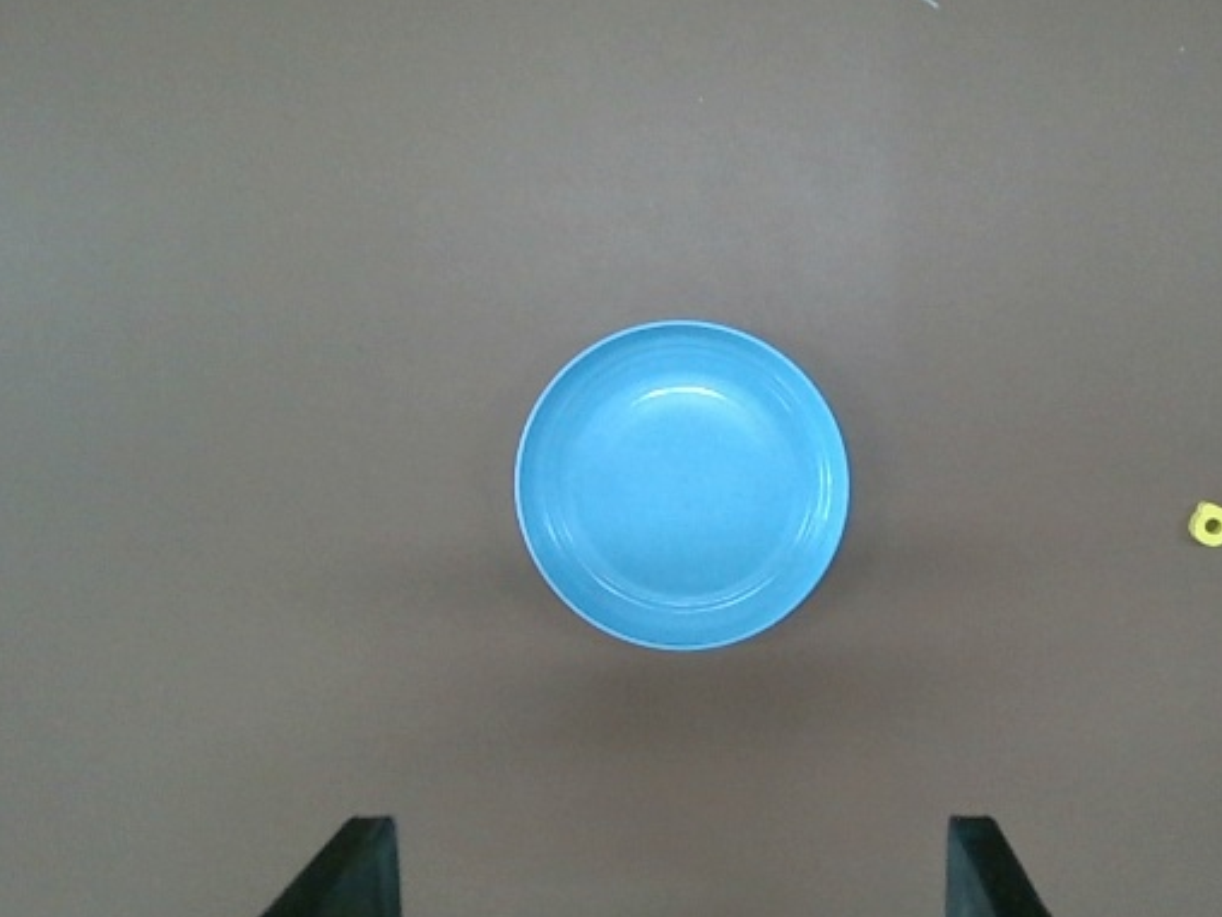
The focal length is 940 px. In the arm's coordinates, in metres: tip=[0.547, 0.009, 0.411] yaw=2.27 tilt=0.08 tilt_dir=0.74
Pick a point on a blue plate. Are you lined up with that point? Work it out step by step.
Blue plate: at (681, 487)
Going straight down, the gripper lands at: (715, 473)
Gap right in the image ≈ -0.021 m
Gap up in the image ≈ -0.009 m
Image right, in the arm's axes = (cos(yaw), sin(yaw)) = (cos(2.27), sin(2.27)) = (-0.644, 0.765)
Image up, in the arm's axes = (-sin(yaw), cos(yaw)) = (-0.765, -0.644)
Move = gap right × image right + gap up × image up = -0.021 × (-0.644, 0.765) + (-0.009) × (-0.765, -0.644) = (0.020, -0.010) m
New position = tip + move = (0.547, 0.009) + (0.020, -0.010) = (0.567, -0.001) m
Distance to move = √(0.020² + (-0.010)²) = 0.022 m
Lined up (within 0.02 m)? 0.022 ≥ 0.02, so no
